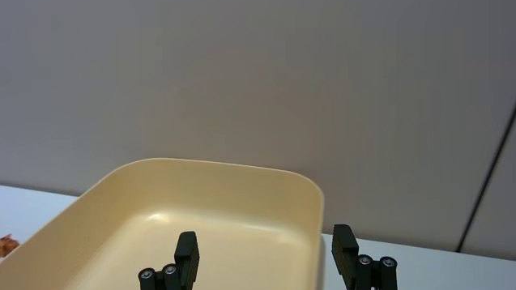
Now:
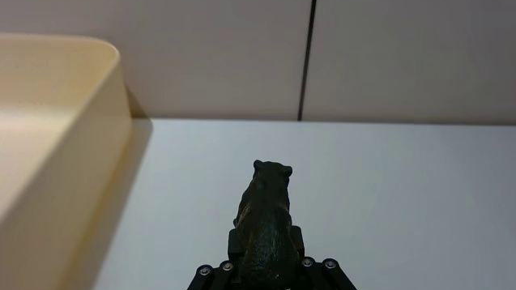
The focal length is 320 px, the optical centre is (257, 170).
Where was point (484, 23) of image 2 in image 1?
out of view
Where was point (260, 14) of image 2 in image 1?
[441, 166]
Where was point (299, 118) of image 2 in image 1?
[458, 249]
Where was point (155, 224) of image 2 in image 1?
out of view
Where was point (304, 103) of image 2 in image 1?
[467, 237]
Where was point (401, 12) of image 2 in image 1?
out of view
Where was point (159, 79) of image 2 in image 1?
[332, 204]
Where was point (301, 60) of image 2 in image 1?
[473, 203]
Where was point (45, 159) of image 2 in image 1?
out of view
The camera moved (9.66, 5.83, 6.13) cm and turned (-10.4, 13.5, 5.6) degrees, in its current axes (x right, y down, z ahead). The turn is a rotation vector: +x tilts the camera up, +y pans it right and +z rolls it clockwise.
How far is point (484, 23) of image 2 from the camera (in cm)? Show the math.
Same point in image 1: out of view, so can't triangulate
Estimated depth: about 27.9 cm
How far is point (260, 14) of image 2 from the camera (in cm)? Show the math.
Same point in image 1: (441, 166)
Lens distortion: small
With the camera's turn undone = (441, 166) rotated by (10.4, -13.5, -5.6) degrees = (350, 97)
Parallax in x = 350 - 260 = 90 px
Pixels from centre = 350 - 257 = 93 px
Depth = (focal length * move right - pixels from centre * move ahead) / parallax = (320 * 9.66 - 93 * 6.13) / 90 = (3091.2 - 570.09) / 90 = 2521.11 / 90 = 28.0 cm
